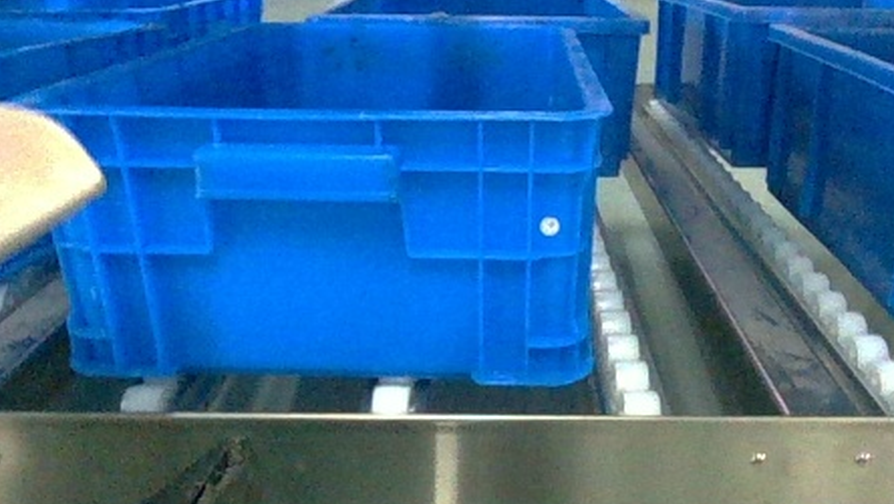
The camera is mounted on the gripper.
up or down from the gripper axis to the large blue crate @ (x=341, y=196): Down
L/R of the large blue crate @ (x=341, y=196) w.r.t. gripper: Left
